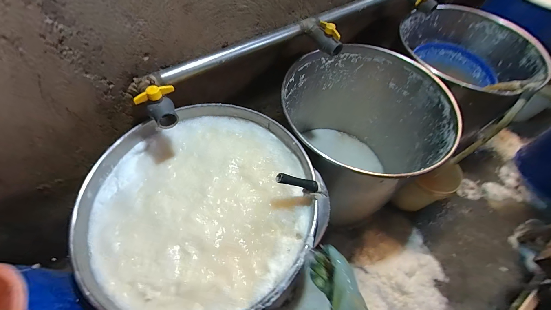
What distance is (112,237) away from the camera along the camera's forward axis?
0.789 m

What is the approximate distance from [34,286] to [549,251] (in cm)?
193.5

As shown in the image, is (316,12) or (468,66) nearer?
(316,12)

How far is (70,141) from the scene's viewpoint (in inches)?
35.72

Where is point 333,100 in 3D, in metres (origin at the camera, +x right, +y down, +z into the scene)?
(0.397, -0.372, 1.629)

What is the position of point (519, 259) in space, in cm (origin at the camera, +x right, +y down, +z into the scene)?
(159.5, 68.1, 155.7)

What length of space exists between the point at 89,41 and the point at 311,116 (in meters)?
1.316

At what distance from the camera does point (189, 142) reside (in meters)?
1.003

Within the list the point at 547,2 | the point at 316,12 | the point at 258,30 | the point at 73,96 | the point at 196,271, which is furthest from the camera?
the point at 547,2

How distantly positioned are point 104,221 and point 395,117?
1548 mm

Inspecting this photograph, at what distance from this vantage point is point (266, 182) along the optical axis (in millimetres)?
904

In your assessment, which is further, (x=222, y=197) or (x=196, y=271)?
(x=222, y=197)

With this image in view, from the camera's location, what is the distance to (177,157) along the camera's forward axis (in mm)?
962

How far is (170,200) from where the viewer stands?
872 mm

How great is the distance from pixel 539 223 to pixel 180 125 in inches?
83.88

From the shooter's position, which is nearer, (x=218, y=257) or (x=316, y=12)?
(x=218, y=257)

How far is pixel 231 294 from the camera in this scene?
0.706 m

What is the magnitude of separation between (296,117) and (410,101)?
66.9 centimetres

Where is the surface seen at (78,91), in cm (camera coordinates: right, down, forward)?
(-67.7, -21.6, 81.7)

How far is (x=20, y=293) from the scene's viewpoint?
0.438 m

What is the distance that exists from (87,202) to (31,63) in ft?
1.502

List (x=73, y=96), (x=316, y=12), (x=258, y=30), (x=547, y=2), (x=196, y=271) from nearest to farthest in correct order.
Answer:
(x=196, y=271) → (x=73, y=96) → (x=258, y=30) → (x=316, y=12) → (x=547, y=2)

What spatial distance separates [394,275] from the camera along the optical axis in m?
1.413
